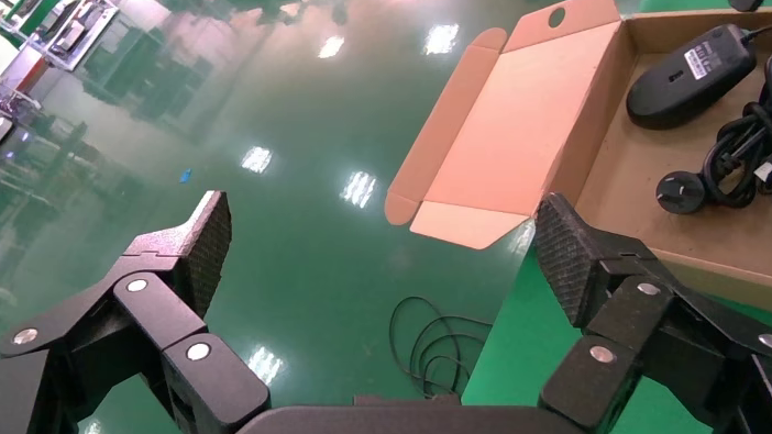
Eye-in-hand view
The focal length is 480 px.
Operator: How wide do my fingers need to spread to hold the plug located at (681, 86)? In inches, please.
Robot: roughly 2.3 in
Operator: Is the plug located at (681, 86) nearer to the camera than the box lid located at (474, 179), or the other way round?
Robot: The nearer one is the plug.
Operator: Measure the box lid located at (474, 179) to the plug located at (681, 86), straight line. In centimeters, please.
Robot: approx 20.4 cm
